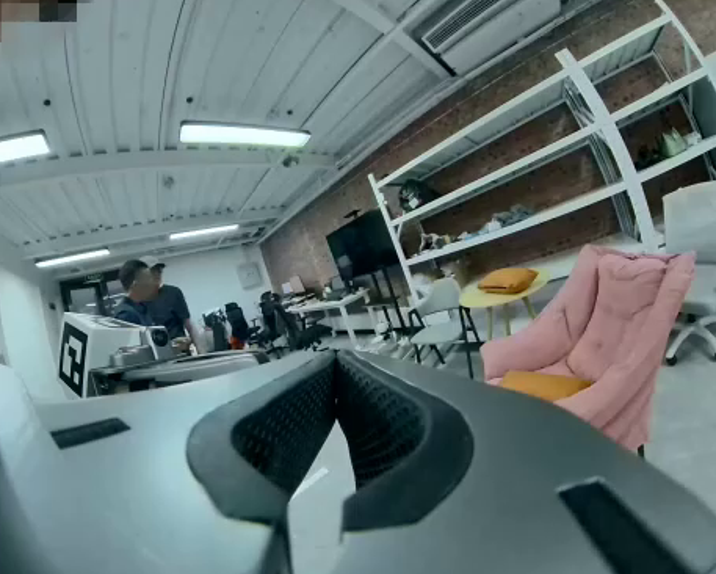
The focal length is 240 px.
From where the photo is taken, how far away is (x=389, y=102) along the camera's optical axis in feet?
7.909

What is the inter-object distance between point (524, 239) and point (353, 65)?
7.971 ft

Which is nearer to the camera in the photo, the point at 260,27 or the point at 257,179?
the point at 260,27

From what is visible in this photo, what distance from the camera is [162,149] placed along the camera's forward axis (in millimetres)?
1727

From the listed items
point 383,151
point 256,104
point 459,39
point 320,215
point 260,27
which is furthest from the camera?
point 320,215

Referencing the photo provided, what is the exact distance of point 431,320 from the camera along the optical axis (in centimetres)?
280.6

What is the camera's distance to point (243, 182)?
10.501ft

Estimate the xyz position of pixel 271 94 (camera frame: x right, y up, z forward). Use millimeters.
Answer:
(-809, 1801, 1684)

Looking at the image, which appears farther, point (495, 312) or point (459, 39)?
point (495, 312)

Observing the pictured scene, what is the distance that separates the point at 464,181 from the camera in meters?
2.345

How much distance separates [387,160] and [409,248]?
1.235 metres

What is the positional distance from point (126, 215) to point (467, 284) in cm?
482.6

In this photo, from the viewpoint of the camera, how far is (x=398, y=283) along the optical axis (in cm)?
330.0

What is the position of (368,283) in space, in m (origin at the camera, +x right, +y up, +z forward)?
(0.170, 0.056, 3.664)

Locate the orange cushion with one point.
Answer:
(544, 388)

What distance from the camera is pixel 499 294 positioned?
4.409ft

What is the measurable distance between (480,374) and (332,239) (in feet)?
8.341

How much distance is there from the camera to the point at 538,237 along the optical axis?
6.714 feet
